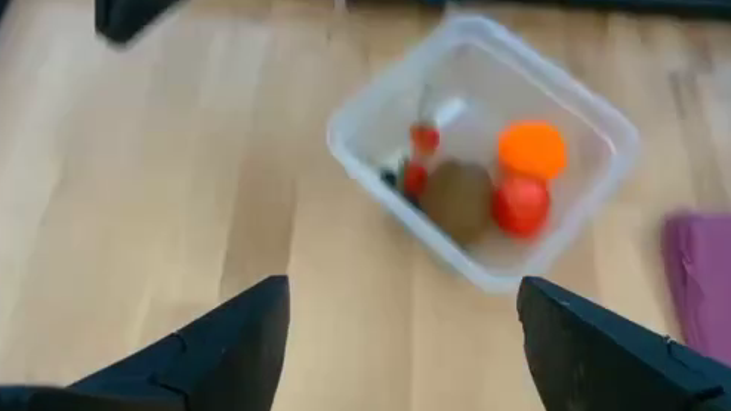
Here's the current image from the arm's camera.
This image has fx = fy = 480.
Question: Give an estimate of the distance between pixel [222, 188] and the tub seen at [364, 119].
Answer: Straight line: 130 mm.

Question: Give an estimate of the distance between pixel [614, 368] and pixel [389, 30].
Answer: Straight line: 422 mm.

Question: Give an estimate of the distance between pixel [580, 111] and pixel [382, 215].
Answer: Straight line: 163 mm.

